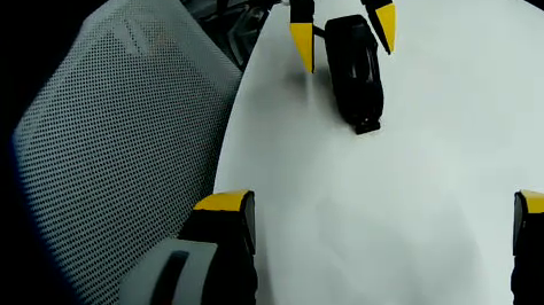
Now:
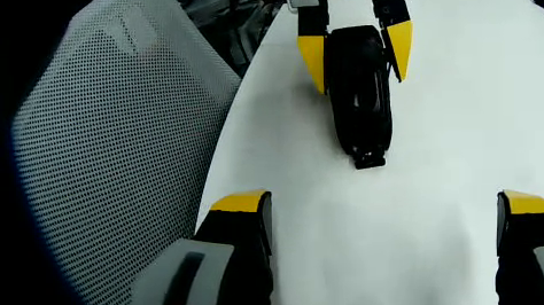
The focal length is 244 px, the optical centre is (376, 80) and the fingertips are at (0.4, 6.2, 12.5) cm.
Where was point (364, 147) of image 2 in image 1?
[362, 113]
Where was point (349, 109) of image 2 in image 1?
[347, 80]
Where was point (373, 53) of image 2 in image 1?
[363, 34]
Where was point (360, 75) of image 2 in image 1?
[353, 50]
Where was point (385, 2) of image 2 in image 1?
out of view
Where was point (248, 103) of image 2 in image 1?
[251, 93]
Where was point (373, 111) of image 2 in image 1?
[367, 82]
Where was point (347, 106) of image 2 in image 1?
[345, 77]
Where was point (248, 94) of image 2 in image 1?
[251, 84]
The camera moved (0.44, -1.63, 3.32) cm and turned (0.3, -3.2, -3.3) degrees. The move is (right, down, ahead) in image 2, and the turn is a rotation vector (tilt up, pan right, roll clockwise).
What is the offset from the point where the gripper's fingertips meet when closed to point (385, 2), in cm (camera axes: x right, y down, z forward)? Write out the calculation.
Same point in image 1: out of view, so can't triangulate
Depth ≈ 17.6 cm
Right of the camera ≈ 0.7 cm
Down from the camera ≈ -5.8 cm
From the fingertips = (right, down, depth) - fingertips = (0.7, -5.8, 17.6) - (0.4, 6.2, 12.5) = (0.3, -12.0, 5.1) cm
Between the fingers? no
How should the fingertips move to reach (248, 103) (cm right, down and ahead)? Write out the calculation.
Same point in image 1: (251, 93)
Lens distortion: noticeable, but triangulation still works here
Without the rotation = (251, 93) rotated by (-0.3, 3.2, 3.3) degrees = (267, 87)
Disparity in x = 267 - 248 = 19 px
Pixels from centre = 267 - 376 = -109 px
Depth = (focal length × move right - pixels from centre × move ahead) / disparity = (244 × 0.44 - (-109) × 3.32) / 19 = (107.36 - (-361.88)) / 19 = 469.24 / 19 = 24.7 cm
Right of the camera ≈ -14.4 cm
Down from the camera ≈ 2.6 cm
From the fingertips = (right, down, depth) - fingertips = (-14.4, 2.6, 24.7) - (0.4, 6.2, 12.5) = (-14.8, -3.6, 12.2) cm
Between the fingers? no
